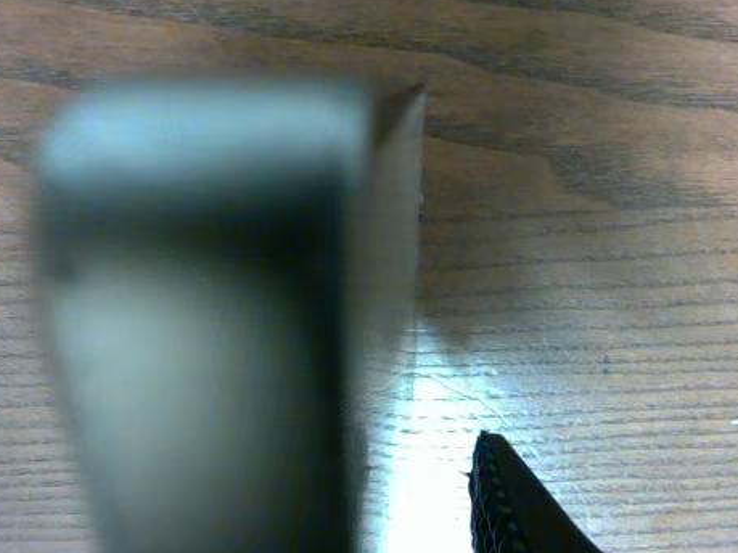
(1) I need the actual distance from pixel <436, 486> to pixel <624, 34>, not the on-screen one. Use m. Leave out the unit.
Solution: 0.109
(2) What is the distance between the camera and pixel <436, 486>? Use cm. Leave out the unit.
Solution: 12.5
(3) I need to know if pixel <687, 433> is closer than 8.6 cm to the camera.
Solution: Nope.
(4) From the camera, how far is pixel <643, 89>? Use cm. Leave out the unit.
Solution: 10.3
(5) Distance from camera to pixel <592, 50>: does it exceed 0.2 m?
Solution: Nope.
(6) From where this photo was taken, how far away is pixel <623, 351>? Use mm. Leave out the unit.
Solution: 116
